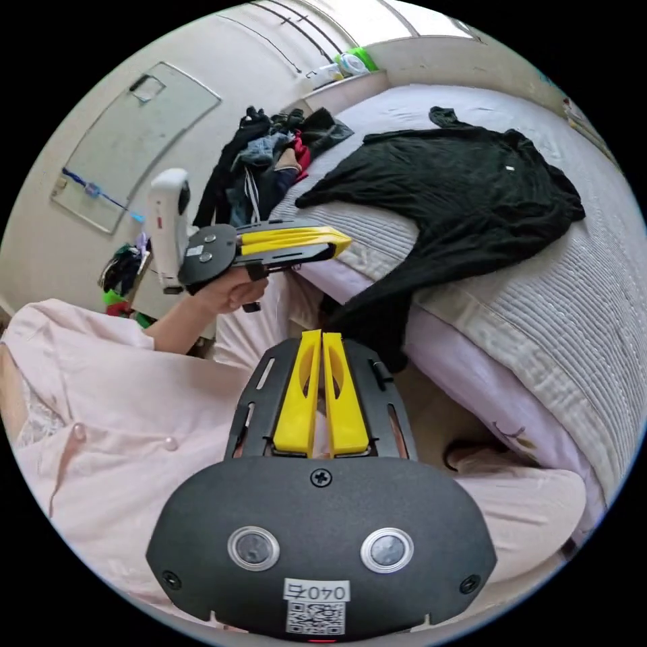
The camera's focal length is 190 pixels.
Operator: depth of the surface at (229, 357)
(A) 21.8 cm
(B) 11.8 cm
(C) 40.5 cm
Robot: C
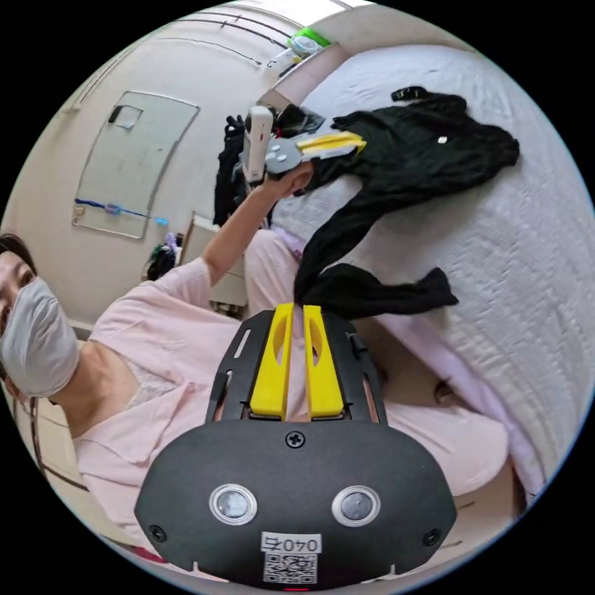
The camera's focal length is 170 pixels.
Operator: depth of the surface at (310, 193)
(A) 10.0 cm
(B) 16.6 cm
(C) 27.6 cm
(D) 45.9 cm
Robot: D
